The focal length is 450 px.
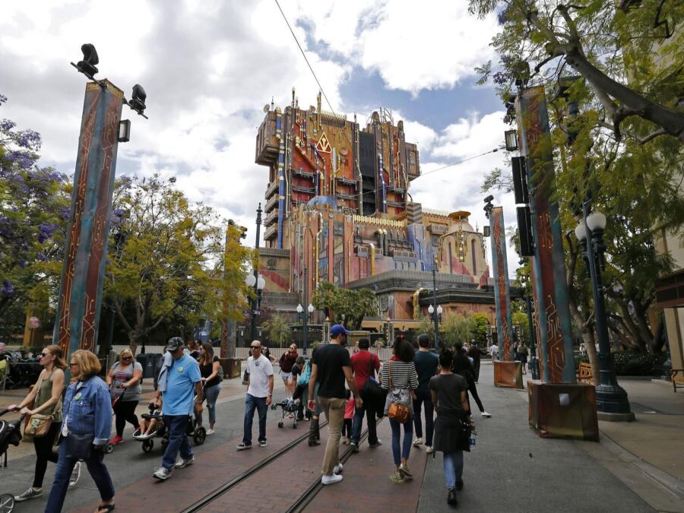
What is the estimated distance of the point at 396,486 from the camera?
18.0 ft

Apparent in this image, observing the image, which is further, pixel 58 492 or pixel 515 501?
pixel 515 501

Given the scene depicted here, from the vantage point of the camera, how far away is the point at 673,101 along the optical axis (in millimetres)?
9102

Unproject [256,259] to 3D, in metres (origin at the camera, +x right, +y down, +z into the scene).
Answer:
(-4.02, 0.15, 20.81)

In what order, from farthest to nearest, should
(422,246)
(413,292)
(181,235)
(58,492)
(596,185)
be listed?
1. (422,246)
2. (413,292)
3. (181,235)
4. (596,185)
5. (58,492)

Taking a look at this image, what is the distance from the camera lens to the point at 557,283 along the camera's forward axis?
9293 mm

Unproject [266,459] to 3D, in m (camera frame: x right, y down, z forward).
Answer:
(-1.13, 3.01, 6.60)

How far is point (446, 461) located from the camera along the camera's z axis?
5120 millimetres

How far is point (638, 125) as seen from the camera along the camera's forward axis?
8551mm

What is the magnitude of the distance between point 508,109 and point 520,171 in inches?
102

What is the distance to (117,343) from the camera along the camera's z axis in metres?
31.0

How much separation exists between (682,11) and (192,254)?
51.7ft

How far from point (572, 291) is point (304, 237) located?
54.7m

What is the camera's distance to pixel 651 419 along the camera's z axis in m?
10.3

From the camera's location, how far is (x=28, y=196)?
1285cm

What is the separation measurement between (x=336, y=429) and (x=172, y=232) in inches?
555

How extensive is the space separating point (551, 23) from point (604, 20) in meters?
0.97

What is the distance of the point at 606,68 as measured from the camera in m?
8.68

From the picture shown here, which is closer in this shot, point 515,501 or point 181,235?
point 515,501

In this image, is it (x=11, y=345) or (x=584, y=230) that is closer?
(x=584, y=230)

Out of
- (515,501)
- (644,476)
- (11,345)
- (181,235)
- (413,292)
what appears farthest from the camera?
(413,292)

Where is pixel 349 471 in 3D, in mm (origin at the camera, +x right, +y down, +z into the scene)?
(90, 2937, 6119)

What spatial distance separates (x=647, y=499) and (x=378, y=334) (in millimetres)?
41840
